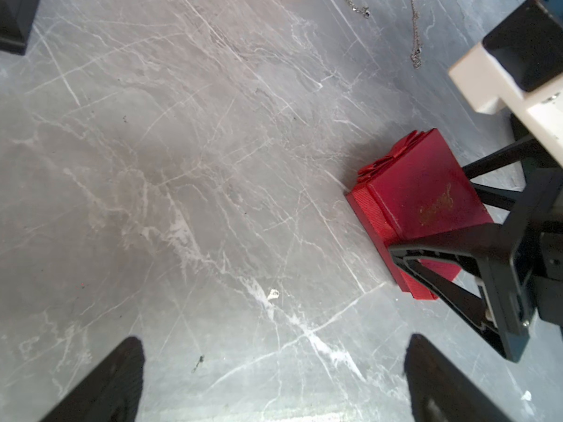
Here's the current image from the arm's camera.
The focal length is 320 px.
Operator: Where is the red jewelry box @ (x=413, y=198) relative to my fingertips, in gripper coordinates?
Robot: It's 9.3 centimeters right, 2.3 centimeters down and 12.2 centimeters forward in the gripper's frame.
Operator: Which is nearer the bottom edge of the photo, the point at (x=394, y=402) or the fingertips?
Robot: The point at (x=394, y=402) is nearer the bottom of the photo than the fingertips.
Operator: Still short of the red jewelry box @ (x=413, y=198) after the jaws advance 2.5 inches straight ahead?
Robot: yes
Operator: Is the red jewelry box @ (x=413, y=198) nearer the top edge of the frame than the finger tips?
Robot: Yes.
